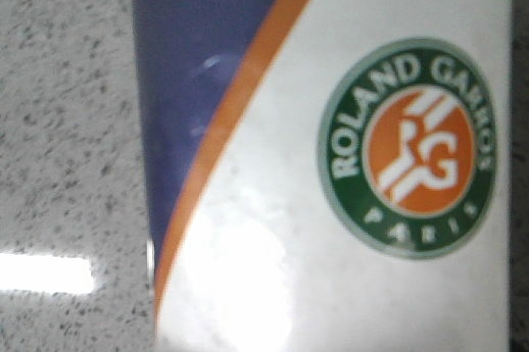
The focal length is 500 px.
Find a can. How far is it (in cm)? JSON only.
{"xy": [325, 132], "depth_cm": 6.8}
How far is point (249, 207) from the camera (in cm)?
7.0
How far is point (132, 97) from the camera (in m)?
0.169
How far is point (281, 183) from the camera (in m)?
0.069
